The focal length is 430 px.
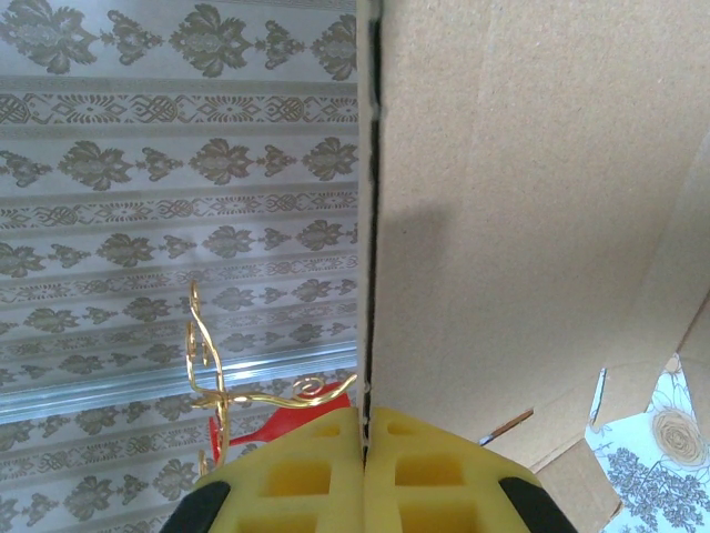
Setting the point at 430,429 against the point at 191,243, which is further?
the point at 191,243

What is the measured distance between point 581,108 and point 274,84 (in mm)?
415

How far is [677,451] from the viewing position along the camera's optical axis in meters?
0.31

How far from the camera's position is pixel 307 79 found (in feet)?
1.53

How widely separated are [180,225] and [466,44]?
0.56 m

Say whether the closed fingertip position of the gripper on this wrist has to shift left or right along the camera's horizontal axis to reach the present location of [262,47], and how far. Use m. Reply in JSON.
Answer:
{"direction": "left", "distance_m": 0.096}

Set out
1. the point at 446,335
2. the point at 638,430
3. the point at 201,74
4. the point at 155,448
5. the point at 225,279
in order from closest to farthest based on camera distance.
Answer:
the point at 446,335, the point at 638,430, the point at 201,74, the point at 225,279, the point at 155,448

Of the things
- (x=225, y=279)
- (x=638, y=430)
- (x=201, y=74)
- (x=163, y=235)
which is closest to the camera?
(x=638, y=430)

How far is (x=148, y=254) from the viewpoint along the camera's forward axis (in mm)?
603

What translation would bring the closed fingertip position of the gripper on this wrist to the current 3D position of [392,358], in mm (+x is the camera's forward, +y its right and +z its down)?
(20, 8, -12)

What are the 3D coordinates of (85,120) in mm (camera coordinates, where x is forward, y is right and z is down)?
(438, -279, -149)

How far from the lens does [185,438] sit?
2.614ft

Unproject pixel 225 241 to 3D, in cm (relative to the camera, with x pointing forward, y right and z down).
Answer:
(62.1, -19.0, -3.5)

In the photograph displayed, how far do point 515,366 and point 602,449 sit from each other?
0.30 meters

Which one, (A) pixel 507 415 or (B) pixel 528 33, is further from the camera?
(A) pixel 507 415

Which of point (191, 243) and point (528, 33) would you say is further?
point (191, 243)

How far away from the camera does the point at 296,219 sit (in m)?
0.62

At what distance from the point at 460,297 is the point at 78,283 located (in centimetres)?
65.1

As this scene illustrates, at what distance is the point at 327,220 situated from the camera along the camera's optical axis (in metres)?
0.64

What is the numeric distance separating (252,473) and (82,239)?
59.7 centimetres

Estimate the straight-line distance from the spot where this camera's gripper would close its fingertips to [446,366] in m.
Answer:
0.04

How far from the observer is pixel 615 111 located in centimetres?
11.1

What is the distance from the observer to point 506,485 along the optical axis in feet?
0.20

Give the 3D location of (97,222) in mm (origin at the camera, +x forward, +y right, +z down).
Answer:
(539, -328, -55)

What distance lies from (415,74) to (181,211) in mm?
541

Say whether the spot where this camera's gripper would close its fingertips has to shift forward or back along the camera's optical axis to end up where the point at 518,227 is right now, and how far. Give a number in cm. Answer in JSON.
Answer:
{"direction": "forward", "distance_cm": 2.1}

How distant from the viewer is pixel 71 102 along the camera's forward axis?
42.1cm
